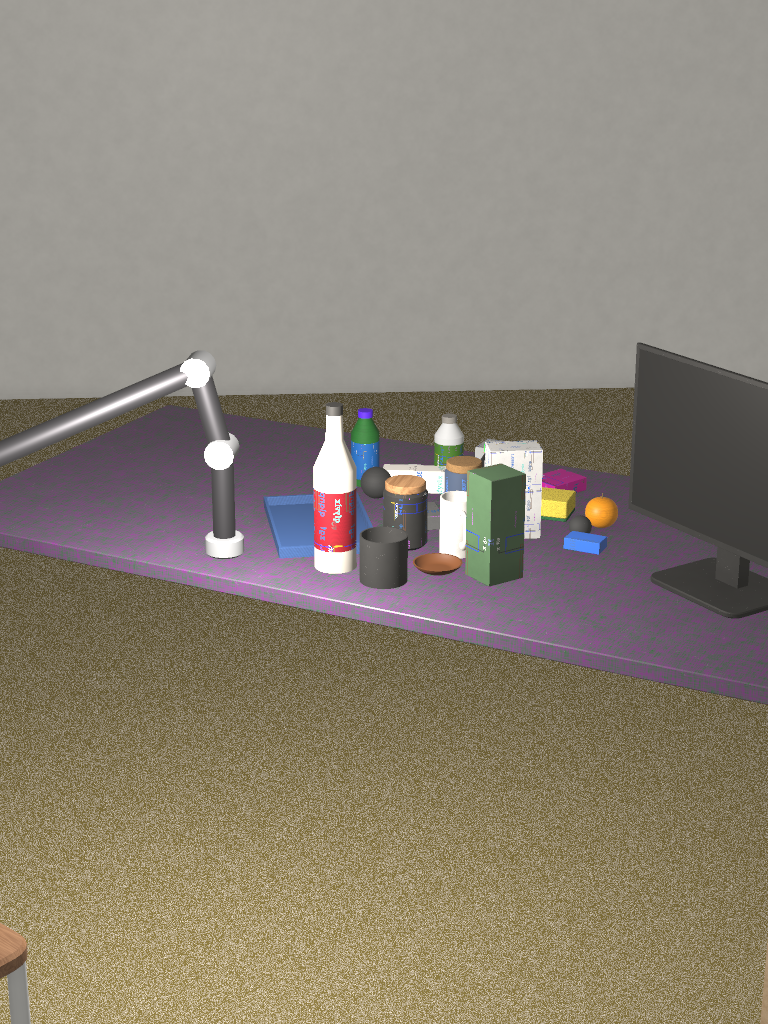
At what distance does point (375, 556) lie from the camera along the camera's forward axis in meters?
3.062

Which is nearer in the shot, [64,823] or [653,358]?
[653,358]

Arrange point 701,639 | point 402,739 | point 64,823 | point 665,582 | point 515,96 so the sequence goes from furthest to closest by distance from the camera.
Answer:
point 515,96, point 402,739, point 64,823, point 665,582, point 701,639

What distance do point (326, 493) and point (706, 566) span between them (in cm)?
68.9

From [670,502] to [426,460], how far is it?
29.13 inches

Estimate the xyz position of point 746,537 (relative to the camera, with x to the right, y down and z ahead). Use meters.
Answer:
(0.613, 0.043, 3.001)

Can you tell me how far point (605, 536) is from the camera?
326.3 centimetres

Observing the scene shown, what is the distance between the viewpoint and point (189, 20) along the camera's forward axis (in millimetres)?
6294

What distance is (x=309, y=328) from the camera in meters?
6.707

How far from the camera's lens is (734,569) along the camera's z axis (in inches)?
120.31

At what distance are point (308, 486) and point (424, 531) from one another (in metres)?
0.416

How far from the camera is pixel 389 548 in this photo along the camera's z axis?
305.6cm

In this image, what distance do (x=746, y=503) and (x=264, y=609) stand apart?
2.069 meters

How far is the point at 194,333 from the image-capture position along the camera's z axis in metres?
6.681

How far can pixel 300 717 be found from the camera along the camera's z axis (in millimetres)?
4198

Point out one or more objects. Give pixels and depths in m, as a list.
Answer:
- mug (383, 557): 3.060 m
- jar (407, 507): 3.218 m

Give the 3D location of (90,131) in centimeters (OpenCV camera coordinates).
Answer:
(-105.9, -137.3, 640.0)

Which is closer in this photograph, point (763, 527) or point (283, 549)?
point (763, 527)
